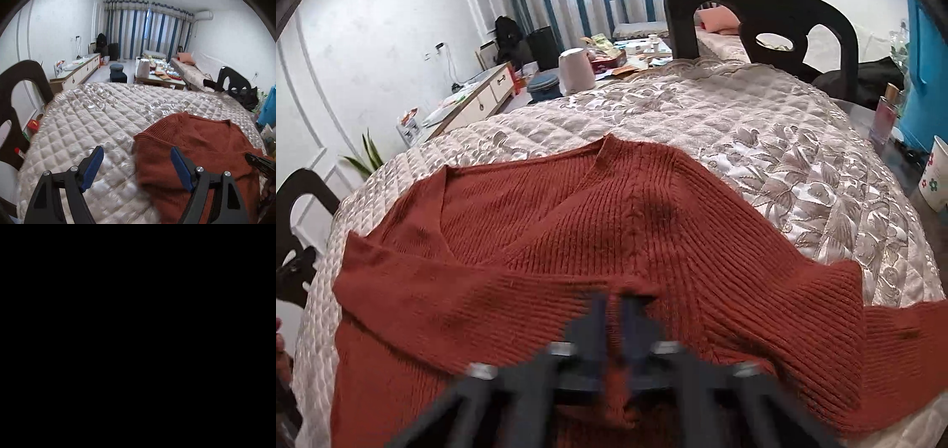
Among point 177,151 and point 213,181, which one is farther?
point 177,151

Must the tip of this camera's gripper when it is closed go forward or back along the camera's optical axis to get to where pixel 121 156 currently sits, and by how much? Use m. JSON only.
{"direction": "forward", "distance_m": 0.043}

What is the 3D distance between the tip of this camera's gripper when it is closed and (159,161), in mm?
52

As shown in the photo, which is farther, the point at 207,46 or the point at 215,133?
the point at 207,46

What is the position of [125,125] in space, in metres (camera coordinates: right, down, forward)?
(-0.024, 0.015, 0.227)

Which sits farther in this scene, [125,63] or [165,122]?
[125,63]

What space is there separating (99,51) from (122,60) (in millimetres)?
947

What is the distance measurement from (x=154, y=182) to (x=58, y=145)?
0.192m

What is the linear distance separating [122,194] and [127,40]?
4.106 m

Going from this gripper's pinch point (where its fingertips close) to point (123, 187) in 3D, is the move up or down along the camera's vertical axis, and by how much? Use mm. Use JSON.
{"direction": "down", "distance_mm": 70}

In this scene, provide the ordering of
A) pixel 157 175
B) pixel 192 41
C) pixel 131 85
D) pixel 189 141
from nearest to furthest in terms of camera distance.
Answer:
pixel 157 175
pixel 189 141
pixel 131 85
pixel 192 41

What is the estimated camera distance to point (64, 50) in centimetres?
126.7

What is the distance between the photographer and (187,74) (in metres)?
1.924

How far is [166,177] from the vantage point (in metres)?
0.130

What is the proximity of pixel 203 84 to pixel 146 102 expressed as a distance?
1696 millimetres

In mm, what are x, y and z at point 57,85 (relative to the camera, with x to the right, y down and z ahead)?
(-1069, -446, 1099)

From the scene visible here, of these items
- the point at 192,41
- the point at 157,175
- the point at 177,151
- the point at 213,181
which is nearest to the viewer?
the point at 213,181

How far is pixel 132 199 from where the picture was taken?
12.3 cm

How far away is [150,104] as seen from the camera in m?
0.294

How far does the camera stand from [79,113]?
9.41 inches

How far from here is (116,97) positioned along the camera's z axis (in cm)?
30.2

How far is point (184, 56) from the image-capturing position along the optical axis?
8.101 ft

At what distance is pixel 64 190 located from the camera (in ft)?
0.362

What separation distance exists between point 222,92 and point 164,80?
82.3 centimetres

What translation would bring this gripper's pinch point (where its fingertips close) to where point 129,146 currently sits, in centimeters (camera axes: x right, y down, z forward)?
(-1.3, 1.7, 6.0)

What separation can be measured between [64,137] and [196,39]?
417.4 centimetres

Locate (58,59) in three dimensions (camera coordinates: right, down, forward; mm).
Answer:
(-1279, -966, 1182)
